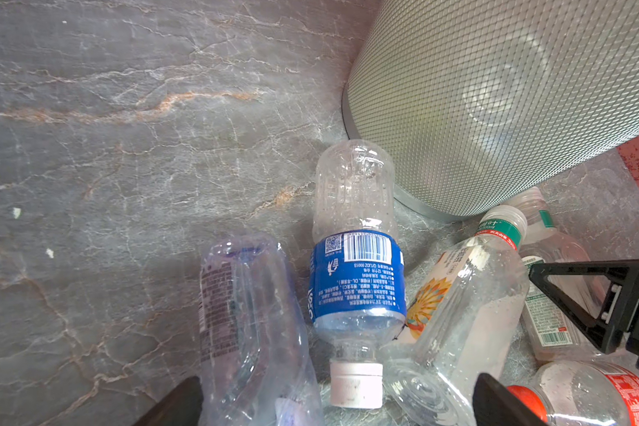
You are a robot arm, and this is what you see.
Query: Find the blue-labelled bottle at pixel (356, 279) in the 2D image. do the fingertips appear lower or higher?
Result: lower
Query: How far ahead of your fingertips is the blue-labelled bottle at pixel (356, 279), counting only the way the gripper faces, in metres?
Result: 0.068 m
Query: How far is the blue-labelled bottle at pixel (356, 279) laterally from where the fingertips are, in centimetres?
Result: right 1.2 cm
